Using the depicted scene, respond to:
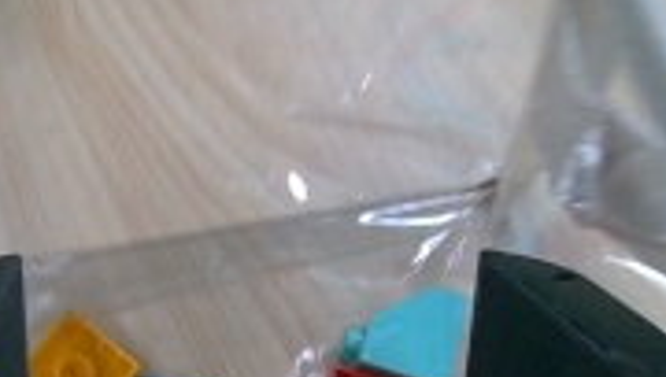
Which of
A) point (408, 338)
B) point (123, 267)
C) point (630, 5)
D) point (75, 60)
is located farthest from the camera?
point (75, 60)

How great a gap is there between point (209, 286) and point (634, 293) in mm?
155

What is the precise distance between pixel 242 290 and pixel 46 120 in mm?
102

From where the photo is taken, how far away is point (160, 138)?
307 mm

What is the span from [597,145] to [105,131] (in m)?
0.20

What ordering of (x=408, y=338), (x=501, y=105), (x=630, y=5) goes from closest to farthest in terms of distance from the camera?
(x=630, y=5) < (x=408, y=338) < (x=501, y=105)

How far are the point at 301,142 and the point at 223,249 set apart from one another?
53 millimetres

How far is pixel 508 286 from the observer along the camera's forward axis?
0.10m

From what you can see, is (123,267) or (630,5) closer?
(630,5)

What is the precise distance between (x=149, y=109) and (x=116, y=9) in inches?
1.86

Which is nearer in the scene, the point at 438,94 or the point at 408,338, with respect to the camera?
the point at 408,338

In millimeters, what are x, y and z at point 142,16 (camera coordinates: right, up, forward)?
(-78, 70, 324)

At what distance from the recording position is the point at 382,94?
32.9cm

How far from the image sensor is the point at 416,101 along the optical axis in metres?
0.33

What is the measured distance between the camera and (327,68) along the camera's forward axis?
0.33m

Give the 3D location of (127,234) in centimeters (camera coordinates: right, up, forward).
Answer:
(-7.6, -1.7, 29.1)

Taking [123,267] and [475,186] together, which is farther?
[475,186]

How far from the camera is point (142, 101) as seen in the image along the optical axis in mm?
311

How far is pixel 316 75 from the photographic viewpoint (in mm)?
327

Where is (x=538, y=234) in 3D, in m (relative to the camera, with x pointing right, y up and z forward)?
(0.074, -0.018, 0.317)

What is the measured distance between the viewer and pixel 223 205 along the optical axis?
30.2 cm

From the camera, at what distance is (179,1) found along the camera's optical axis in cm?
32.9
